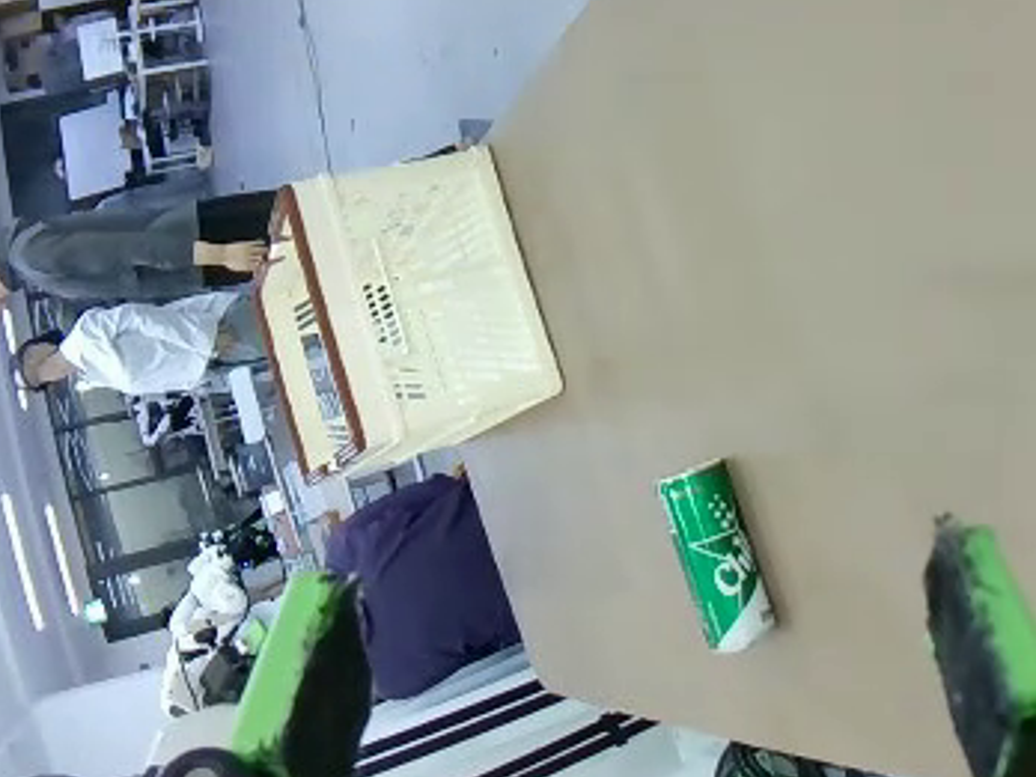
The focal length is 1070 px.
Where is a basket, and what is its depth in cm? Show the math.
Position in the image: (400, 314)
Edges: (360, 173), (441, 444)
Size in pixels = √((441 - 360)² + (444 - 173)²) = 283 px
Real size ≈ 26.3 cm
Depth = focal length · real size / size in pixels = 1070 · 26.3 / 283 = 99.4 cm
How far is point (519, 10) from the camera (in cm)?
315.4
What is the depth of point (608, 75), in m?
0.80
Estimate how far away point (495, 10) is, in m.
3.29
